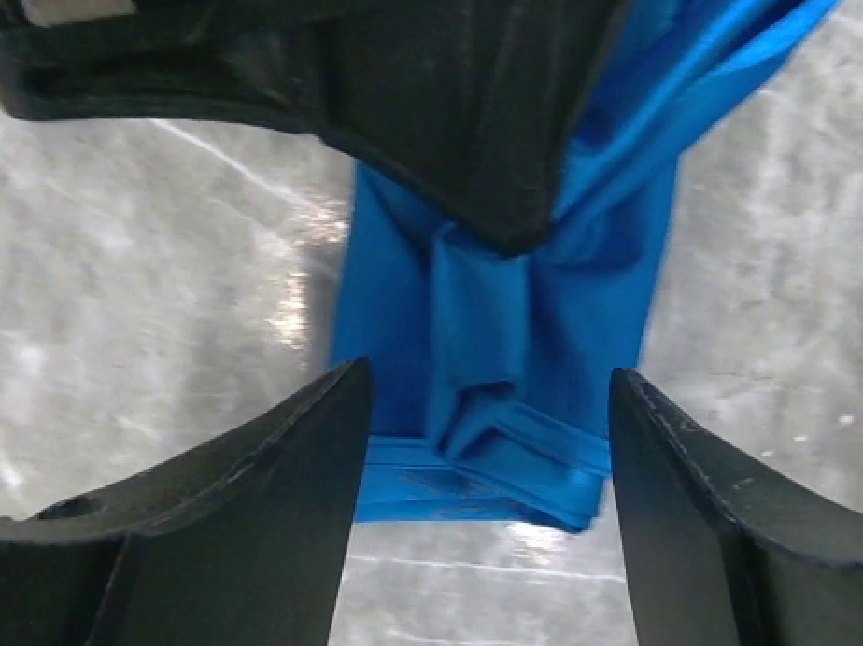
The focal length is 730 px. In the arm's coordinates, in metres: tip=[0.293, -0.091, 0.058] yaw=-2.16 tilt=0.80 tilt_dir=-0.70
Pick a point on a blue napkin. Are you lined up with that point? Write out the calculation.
Blue napkin: pixel (494, 353)
Where the gripper would land if lowered straight down: (483, 365)
Offset right in the picture ≈ 0.003 m
Offset up in the picture ≈ 0.003 m
Picture right, in the arm's axes = (cos(yaw), sin(yaw)) = (cos(-2.16), sin(-2.16)) = (-0.556, -0.831)
Picture up, in the arm's axes = (-sin(yaw), cos(yaw)) = (0.831, -0.556)
Move = offset right * picture right + offset up * picture up = 0.003 * (-0.556, -0.831) + 0.003 * (0.831, -0.556) = (0.001, -0.004) m
Goal = tip + move = (0.293, -0.091) + (0.001, -0.004) = (0.294, -0.095) m
Distance to move = sqrt(0.001^2 + (-0.004)^2) = 0.004 m
Lined up (within 0.02 m)? 0.004 < 0.02, so yes
